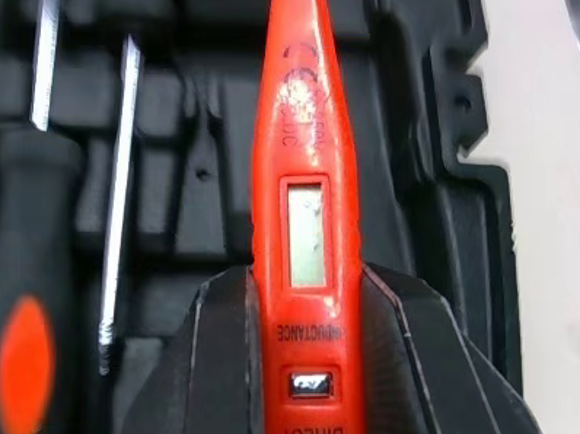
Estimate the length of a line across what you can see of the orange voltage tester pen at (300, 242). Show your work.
Actual size ≈ 1.7 cm
Edges: (253, 245), (360, 240)
Size in pixels = √((360 - 253)² + (245 - 240)²) = 107 px
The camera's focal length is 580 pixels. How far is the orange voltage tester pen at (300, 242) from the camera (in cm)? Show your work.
Depth = focal length · actual size / size in pixels = 580 · 1.7 / 107 = 9.2 cm
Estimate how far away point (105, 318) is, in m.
0.14
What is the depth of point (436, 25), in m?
0.17
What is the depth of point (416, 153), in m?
0.16
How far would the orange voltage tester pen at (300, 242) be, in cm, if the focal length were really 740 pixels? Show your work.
Depth = focal length · actual size / size in pixels = 740 · 1.7 / 107 = 11.8 cm
